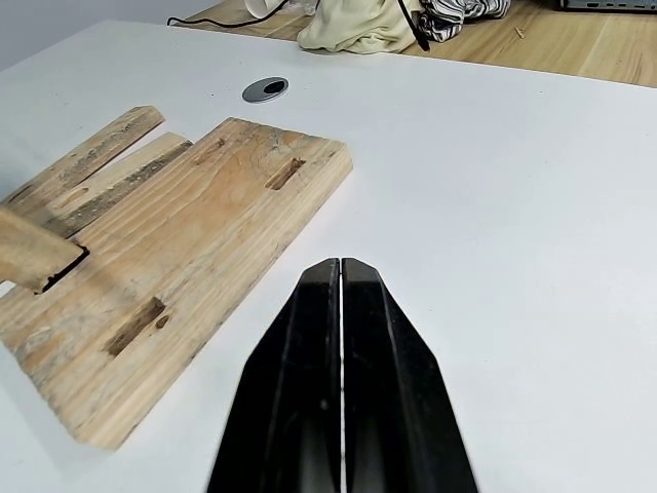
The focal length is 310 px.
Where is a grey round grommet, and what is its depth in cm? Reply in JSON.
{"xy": [270, 87], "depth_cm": 38.7}
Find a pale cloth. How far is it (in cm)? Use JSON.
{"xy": [359, 26], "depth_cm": 38.6}
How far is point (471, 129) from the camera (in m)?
0.275
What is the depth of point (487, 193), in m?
0.227
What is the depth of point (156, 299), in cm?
19.0
